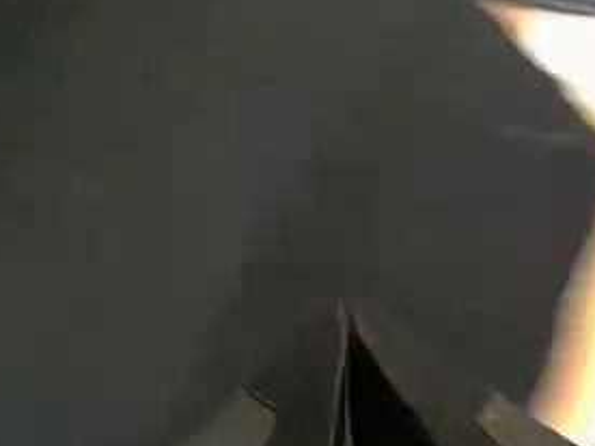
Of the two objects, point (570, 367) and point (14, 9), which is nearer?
point (14, 9)

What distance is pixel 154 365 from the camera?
0.171m

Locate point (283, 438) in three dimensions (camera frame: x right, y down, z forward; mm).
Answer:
(-1, 19, 63)

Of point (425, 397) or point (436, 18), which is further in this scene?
point (436, 18)

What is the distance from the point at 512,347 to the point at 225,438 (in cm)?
18.0

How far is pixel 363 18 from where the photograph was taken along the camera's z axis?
20.8 cm

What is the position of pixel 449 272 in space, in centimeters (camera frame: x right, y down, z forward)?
(4.7, 1.5, 21.6)

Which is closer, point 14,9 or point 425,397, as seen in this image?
point 425,397

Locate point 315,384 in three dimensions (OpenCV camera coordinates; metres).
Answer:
(0.002, 0.017, 0.076)

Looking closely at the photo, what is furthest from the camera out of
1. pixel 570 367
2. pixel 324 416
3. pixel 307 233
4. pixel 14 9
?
pixel 570 367

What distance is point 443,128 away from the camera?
220 millimetres

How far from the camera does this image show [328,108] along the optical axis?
0.658 ft

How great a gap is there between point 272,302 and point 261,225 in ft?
0.069

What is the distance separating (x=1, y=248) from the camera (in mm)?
157

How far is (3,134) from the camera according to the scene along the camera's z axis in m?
0.159

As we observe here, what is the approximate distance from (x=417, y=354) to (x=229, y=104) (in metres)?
0.116

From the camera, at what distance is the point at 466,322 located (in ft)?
0.715

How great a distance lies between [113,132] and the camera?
0.171 metres

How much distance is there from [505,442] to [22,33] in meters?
0.145

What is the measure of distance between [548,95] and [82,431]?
184 mm

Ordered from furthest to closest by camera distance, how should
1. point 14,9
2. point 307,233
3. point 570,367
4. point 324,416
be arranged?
point 570,367 > point 307,233 > point 14,9 > point 324,416

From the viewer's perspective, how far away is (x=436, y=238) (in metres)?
0.215

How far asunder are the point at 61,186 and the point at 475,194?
127 mm
